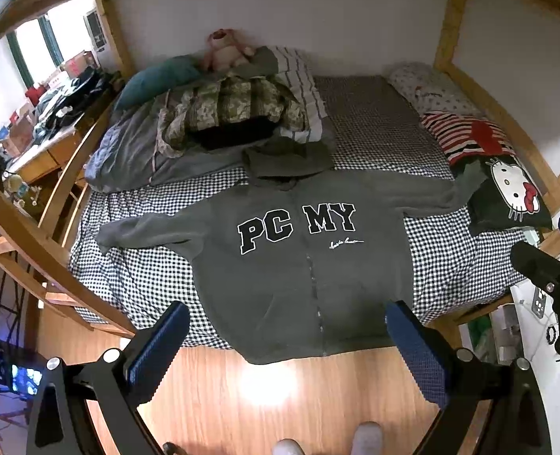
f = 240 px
In this image, is the spot at (x=227, y=401) over 60 in away from the camera? Format: JSON
=> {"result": false}
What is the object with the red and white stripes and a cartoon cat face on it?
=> It is a Hello Kitty pillow.
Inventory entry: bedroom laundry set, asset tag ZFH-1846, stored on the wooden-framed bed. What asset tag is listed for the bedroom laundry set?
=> The asset tag listed is ZFH-1846.
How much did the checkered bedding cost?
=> I can't tell what the bedding cost from the photo.
How far into the scene is the large grey zip hoodie seen at (x=289, y=276), counting from the camera? Use inches. Format: JSON
=> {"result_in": 25.4}
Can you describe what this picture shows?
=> A dark grey zip-up top with white-and-black lettering is spread out on a bed with checkered bedding, with pillows, other clothes and a plush toy around it and black gripper arms at the photo's edges.
